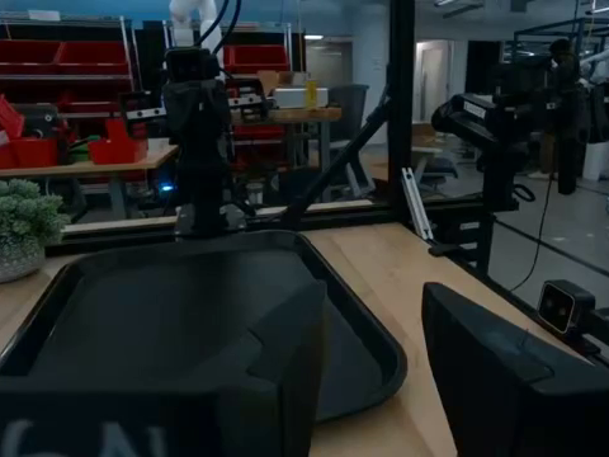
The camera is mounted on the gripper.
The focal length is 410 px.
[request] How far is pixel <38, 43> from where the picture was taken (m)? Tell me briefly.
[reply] Close to 3.82 m.
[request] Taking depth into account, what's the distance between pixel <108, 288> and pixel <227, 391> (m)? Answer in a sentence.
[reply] That's roughly 0.59 m.
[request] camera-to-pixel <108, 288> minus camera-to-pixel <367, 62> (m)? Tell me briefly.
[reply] Something like -4.02 m.
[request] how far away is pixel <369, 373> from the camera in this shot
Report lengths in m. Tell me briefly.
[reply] Maybe 0.37 m.
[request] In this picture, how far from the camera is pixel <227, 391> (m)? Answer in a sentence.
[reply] The depth is 0.04 m.
